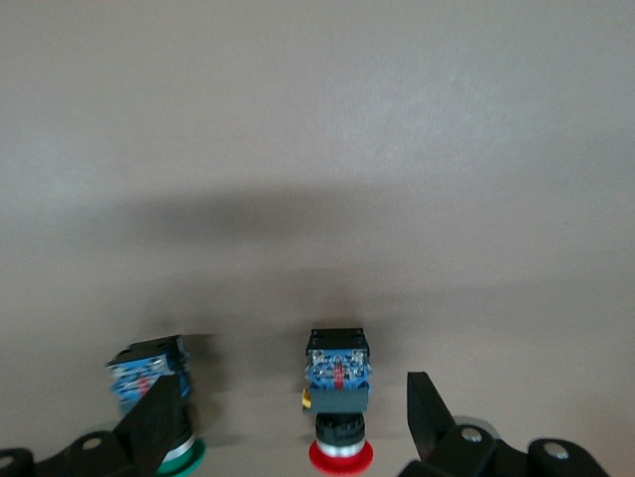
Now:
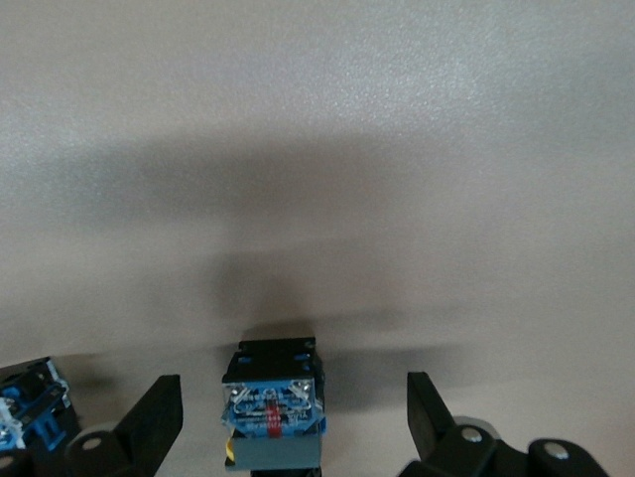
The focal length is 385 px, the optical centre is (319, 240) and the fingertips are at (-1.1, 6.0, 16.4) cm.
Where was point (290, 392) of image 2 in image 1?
[351, 358]
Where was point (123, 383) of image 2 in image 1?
[228, 356]
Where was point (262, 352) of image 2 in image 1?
[329, 334]
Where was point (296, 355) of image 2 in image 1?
[352, 337]
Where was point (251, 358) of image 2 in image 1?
[322, 338]
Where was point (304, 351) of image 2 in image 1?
[357, 335]
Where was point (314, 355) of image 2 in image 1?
[364, 337]
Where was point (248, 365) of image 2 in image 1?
[321, 341]
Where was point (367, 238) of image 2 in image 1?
[403, 250]
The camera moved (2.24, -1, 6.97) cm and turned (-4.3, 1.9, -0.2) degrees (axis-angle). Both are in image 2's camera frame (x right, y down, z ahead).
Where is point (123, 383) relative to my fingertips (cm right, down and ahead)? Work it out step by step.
Same point in image 1: (228, 356)
Lens distortion: small
Corrected for the turn = (228, 356) rotated by (4.3, -1.9, 0.2) degrees = (216, 326)
Shift in x = 216 - 123 = 93 px
Pixels from centre = 216 - 319 = -103 px
Depth = (focal length · move right - pixels from centre · move ahead) / shift = (385 · 2.24 - (-103) · 6.97) / 93 = (862.4 - (-717.91)) / 93 = 1580.31 / 93 = 17.0 cm
Right of the camera ≈ -8.8 cm
Down from the camera ≈ 6.4 cm
Offset = (right, down, depth) - fingertips = (-8.8, 6.4, 17.0) - (-1.1, 6.0, 16.4) = (-7.7, 0.4, 0.6) cm
Between the fingers? no
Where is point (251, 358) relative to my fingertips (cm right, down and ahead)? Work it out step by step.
Same point in image 1: (322, 338)
Lens distortion: small
Corrected for the turn = (322, 338) rotated by (4.3, -1.9, 0.2) degrees = (309, 308)
Shift in x = 309 - 251 = 58 px
Pixels from centre = 309 - 319 = -10 px
Depth = (focal length · move right - pixels from centre · move ahead) / shift = (385 · 2.24 - (-10) · 6.97) / 58 = (862.4 - (-69.7)) / 58 = 932.1 / 58 = 16.1 cm
Right of the camera = (x - centre x) · depth / focal length = (251 - 319) · 16.1 / 385 = -2.8 cm
Down from the camera = (y - centre y) · depth / focal length = (358 - 240) · 16.1 / 385 = 4.9 cm
Offset = (right, down, depth) - fingertips = (-2.8, 4.9, 16.1) - (-1.1, 6.0, 16.4) = (-1.7, -1.1, -0.3) cm
Between the fingers? maybe
